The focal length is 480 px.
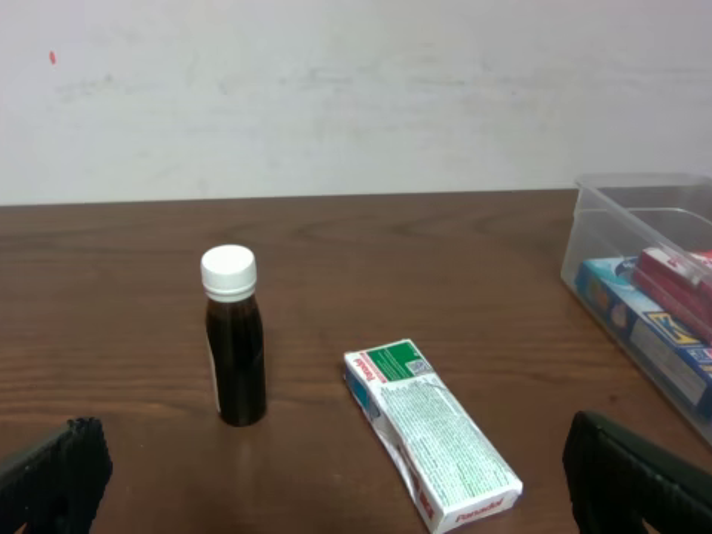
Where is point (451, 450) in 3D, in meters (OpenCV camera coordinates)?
(0.051, 0.098, 0.261)

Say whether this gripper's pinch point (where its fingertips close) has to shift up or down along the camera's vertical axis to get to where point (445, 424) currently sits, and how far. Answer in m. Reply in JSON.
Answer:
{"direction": "down", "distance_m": 0.055}

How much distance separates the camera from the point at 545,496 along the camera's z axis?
0.902ft

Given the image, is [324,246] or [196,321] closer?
[196,321]

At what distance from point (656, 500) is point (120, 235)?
537 millimetres

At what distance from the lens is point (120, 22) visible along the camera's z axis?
18.97 inches

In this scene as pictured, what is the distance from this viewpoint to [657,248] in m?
0.34

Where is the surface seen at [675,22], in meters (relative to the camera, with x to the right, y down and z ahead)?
(0.371, -0.284, 0.580)

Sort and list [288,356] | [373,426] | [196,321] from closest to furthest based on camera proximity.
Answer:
[373,426] < [288,356] < [196,321]

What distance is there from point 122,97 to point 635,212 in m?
0.53

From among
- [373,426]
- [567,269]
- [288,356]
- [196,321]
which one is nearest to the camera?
[373,426]

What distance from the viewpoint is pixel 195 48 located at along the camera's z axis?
1.659 feet

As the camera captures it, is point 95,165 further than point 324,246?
Yes

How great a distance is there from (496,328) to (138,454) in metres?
0.28

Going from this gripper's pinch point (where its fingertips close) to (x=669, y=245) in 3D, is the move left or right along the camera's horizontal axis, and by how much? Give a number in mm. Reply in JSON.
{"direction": "right", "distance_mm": 214}

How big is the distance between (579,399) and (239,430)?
231mm

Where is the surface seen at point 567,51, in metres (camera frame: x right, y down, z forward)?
(0.246, -0.252, 0.575)

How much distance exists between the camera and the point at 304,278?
45.3cm

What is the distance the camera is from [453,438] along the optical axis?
267 millimetres

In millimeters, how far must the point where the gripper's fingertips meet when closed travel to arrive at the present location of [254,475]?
204

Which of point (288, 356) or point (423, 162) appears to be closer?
point (288, 356)

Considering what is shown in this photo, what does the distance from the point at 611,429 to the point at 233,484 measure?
234 millimetres

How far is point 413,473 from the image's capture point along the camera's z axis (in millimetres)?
258

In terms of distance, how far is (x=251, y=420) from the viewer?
0.988 feet

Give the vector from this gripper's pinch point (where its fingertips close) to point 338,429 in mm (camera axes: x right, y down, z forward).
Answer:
(-4, 69, 210)

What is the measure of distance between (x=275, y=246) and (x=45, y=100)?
0.999ft

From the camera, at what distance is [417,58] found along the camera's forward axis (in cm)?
55.0
